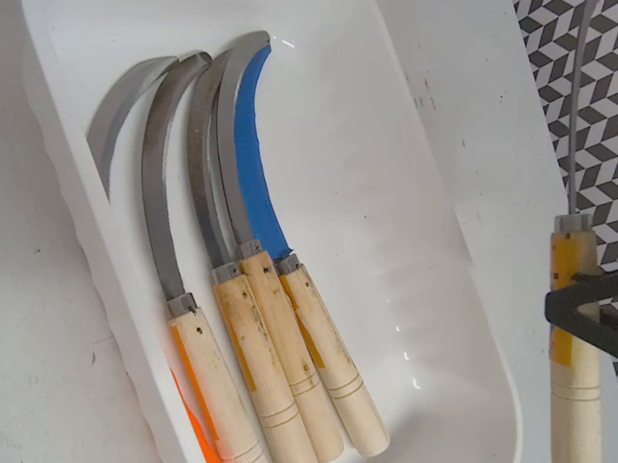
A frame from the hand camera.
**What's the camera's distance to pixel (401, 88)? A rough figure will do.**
39 cm.

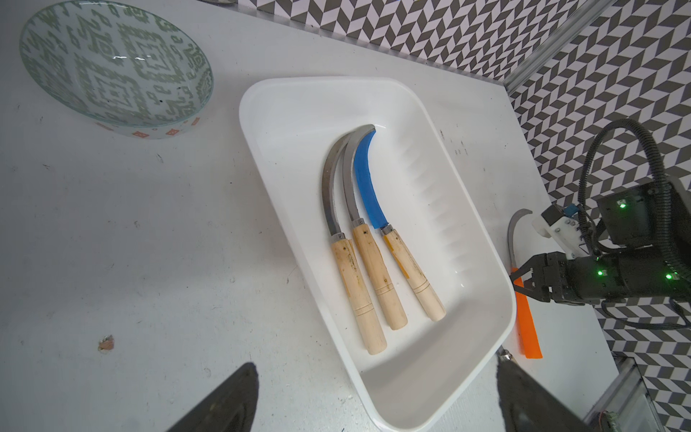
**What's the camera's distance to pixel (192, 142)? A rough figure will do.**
27 cm.

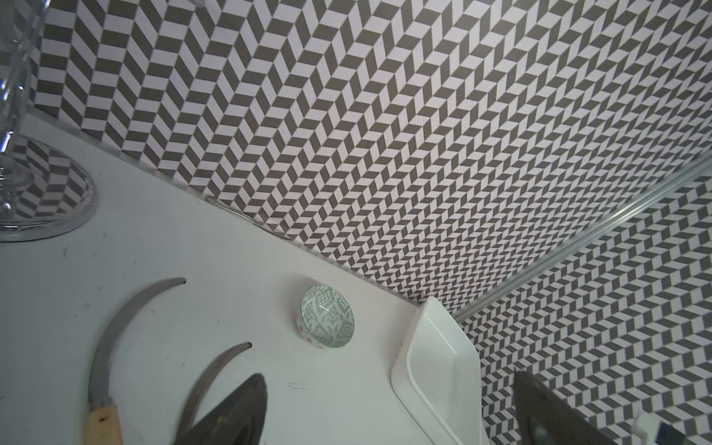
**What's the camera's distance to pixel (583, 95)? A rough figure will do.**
50 cm.

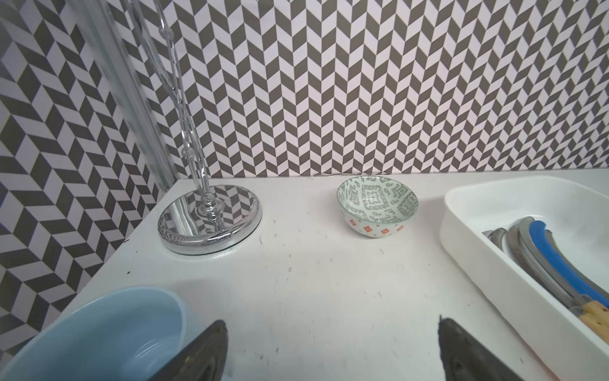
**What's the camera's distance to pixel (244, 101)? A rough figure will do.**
42 cm.

